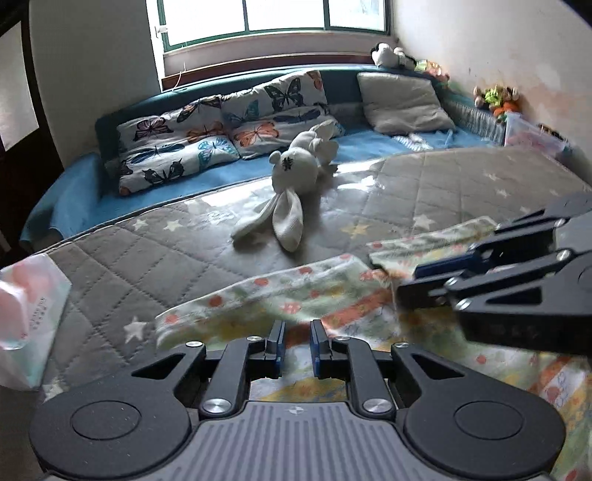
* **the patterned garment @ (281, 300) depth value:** 193 millimetres.
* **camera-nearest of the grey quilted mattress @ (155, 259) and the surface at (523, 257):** The surface at (523, 257).
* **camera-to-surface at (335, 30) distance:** 1793 millimetres.
